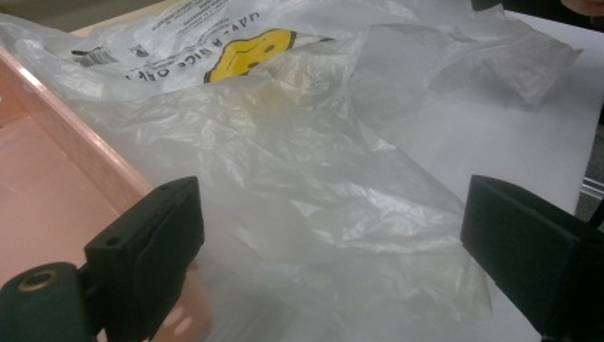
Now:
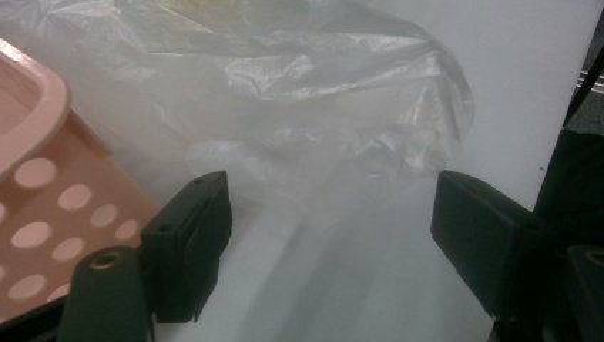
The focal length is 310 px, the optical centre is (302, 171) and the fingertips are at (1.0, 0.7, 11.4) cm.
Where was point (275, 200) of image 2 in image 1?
[311, 305]
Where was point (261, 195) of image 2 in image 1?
[299, 300]
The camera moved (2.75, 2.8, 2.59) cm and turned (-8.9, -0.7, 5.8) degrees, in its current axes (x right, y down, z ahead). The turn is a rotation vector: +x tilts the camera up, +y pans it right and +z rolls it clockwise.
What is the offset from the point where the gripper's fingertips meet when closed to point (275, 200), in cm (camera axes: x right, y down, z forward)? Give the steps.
Same point in image 1: (311, 305)
Lens distortion: small
Without the rotation = (311, 305) rotated by (8.9, 0.7, -5.8) degrees = (325, 250)
Disparity in x = 325 - 275 = 50 px
Pixels from centre = 325 - 302 = 23 px
Depth = (focal length · move right - pixels from centre · move ahead) / disparity = (310 · 2.75 - 23 · 2.59) / 50 = (852.5 - 59.57) / 50 = 792.93 / 50 = 15.9 cm
Right of the camera = (x - centre x) · depth / focal length = (275 - 302) · 15.9 / 310 = -1.4 cm
Down from the camera = (y - centre y) · depth / focal length = (200 - 171) · 15.9 / 310 = 1.5 cm
Offset = (right, down, depth) - fingertips = (-1.4, 1.5, 15.9) - (1.0, 0.7, 11.4) = (-2.4, 0.8, 4.5) cm
Would the fingertips close on that exact spot? no
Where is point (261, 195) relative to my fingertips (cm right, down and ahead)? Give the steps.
Same point in image 1: (299, 300)
Lens distortion: small
Without the rotation = (299, 300) rotated by (8.9, 0.7, -5.8) degrees = (313, 246)
Disparity in x = 313 - 261 = 52 px
Pixels from centre = 313 - 302 = 11 px
Depth = (focal length · move right - pixels from centre · move ahead) / disparity = (310 · 2.75 - 11 · 2.59) / 52 = (852.5 - 28.49) / 52 = 824.01 / 52 = 15.8 cm
Right of the camera = (x - centre x) · depth / focal length = (261 - 302) · 15.8 / 310 = -2.1 cm
Down from the camera = (y - centre y) · depth / focal length = (195 - 171) · 15.8 / 310 = 1.2 cm
Offset = (right, down, depth) - fingertips = (-2.1, 1.2, 15.8) - (1.0, 0.7, 11.4) = (-3.1, 0.5, 4.4) cm
Would the fingertips close on that exact spot? no
